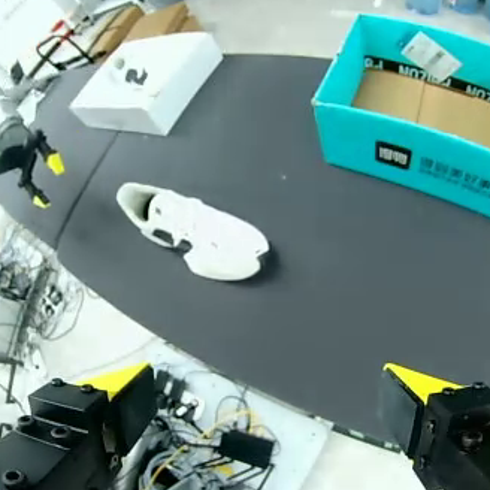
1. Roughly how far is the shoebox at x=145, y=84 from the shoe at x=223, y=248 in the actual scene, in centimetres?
61.6
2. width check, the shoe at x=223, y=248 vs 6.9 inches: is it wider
nope
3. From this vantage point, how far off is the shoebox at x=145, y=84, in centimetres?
74.9
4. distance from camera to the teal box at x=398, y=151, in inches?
16.7
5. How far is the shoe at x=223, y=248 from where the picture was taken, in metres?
0.477
